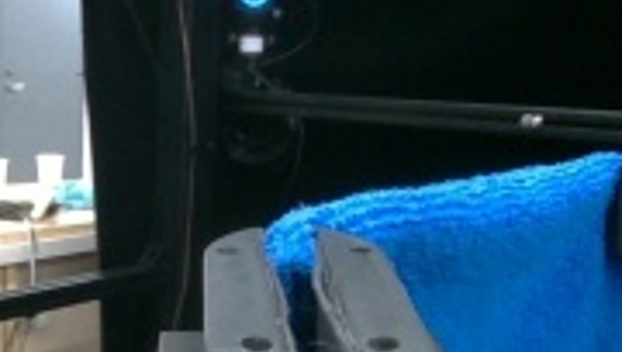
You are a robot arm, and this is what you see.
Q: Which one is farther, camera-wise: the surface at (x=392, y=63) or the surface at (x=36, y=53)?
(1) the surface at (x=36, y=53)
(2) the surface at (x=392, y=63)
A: 1
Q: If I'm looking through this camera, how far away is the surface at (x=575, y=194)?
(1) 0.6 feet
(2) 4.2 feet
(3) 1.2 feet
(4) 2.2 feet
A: 1
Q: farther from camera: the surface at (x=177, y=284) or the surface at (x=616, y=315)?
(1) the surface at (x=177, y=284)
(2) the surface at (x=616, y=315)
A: 1
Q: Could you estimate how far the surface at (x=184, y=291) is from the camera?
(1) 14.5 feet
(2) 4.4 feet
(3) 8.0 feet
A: 2
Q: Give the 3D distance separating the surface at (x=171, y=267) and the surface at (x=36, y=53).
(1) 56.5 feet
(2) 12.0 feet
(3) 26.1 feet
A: 2
